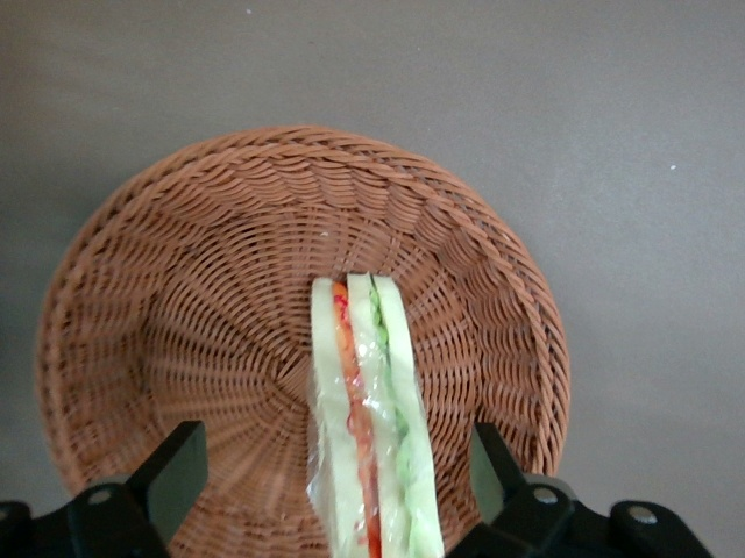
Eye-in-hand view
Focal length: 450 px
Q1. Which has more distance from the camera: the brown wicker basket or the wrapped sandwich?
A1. The brown wicker basket

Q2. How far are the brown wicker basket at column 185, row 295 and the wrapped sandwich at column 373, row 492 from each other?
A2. 0.166 m

